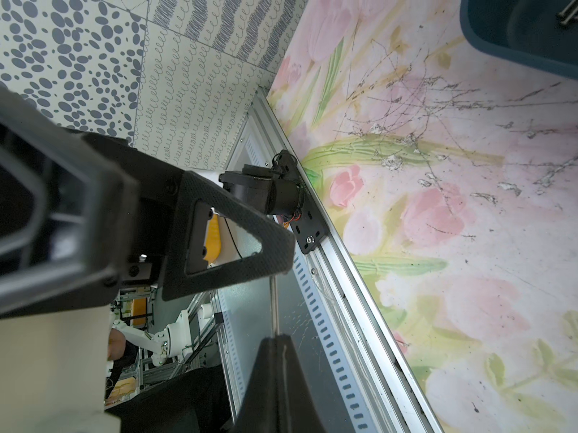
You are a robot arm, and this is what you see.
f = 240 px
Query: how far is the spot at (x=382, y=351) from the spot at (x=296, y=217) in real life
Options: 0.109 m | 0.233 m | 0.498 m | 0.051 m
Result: 0.233 m
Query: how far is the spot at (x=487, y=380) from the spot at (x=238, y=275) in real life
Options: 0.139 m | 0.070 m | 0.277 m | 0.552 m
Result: 0.277 m
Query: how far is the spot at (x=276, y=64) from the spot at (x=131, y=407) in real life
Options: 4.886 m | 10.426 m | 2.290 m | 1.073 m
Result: 1.073 m
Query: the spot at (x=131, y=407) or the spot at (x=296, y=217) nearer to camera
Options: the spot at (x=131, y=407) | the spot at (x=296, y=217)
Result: the spot at (x=296, y=217)
